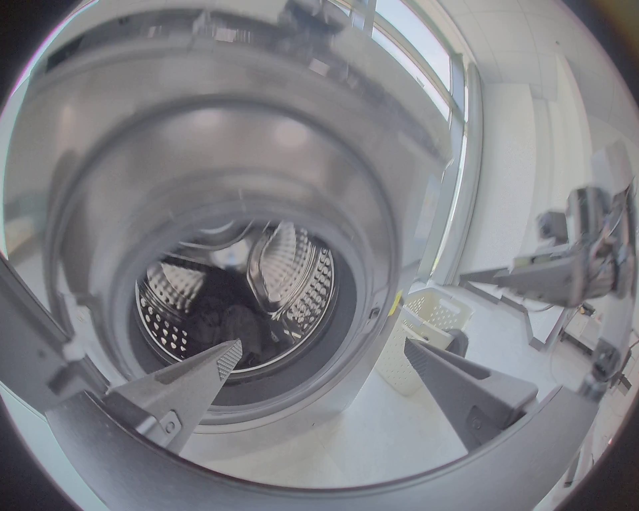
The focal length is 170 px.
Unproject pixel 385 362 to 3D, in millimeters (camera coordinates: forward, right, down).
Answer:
(606, 270, 438)

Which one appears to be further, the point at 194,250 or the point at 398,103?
the point at 194,250

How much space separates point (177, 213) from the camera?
0.318 feet

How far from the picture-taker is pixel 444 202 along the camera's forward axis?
150.6cm

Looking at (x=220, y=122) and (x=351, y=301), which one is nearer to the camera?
(x=220, y=122)

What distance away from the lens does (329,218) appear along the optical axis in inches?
6.50

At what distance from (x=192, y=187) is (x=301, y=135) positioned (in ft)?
0.291

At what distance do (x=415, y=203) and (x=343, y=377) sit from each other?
14.20 inches

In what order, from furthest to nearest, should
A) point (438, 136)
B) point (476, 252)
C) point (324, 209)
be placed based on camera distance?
point (476, 252) → point (438, 136) → point (324, 209)

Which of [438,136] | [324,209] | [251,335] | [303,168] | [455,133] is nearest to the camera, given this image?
[303,168]

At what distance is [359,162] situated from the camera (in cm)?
15.3

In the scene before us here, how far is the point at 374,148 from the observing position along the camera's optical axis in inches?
6.04

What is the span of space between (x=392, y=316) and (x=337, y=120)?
33.6 centimetres

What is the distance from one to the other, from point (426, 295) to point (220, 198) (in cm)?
91.8

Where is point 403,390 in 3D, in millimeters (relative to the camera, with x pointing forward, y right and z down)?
(526, 329, 532)

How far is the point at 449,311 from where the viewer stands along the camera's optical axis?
688 millimetres

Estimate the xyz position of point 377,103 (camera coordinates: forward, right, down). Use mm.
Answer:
(129, 57, -147)

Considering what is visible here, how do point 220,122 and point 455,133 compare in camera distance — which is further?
point 455,133

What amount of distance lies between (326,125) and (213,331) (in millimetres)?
365

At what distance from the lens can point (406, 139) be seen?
0.169 meters

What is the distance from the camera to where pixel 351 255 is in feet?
0.652

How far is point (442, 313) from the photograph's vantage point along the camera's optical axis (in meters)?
0.714

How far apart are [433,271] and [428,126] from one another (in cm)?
200.8
